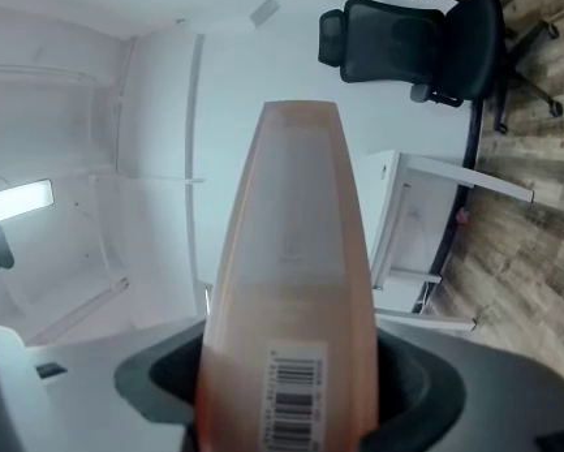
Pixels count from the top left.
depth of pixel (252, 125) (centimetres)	135
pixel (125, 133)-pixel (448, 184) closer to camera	pixel (448, 184)
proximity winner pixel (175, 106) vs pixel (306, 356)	pixel (306, 356)
